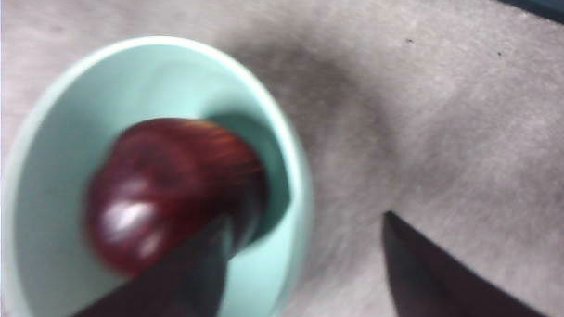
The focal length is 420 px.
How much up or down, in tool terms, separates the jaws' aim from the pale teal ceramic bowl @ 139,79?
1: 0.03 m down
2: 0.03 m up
2: 0.03 m up

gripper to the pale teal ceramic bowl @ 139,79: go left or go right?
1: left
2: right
1: left

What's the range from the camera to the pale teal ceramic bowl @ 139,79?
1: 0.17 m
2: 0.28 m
1: 0.17 m

